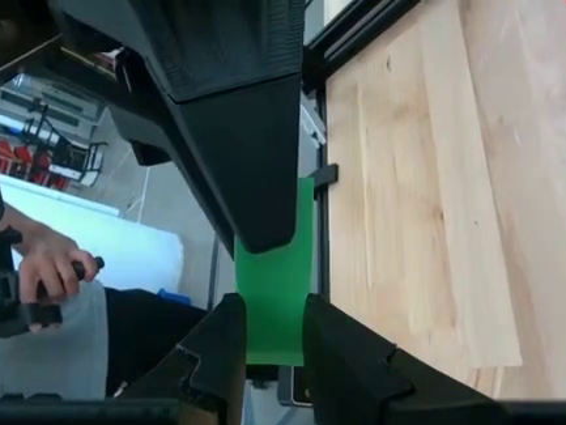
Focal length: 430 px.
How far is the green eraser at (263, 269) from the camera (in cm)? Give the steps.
Physical size ≈ 1.9 cm
Opposite edges: (236, 268), (311, 272)
Apparent size = sqrt((311 - 236)^2 + (272 - 268)^2) = 75 px
Depth = focal length * physical size / apparent size = 430 * 1.9 / 75 = 10.9 cm
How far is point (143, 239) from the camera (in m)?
2.823
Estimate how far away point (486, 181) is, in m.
0.363
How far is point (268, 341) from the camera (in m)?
0.105
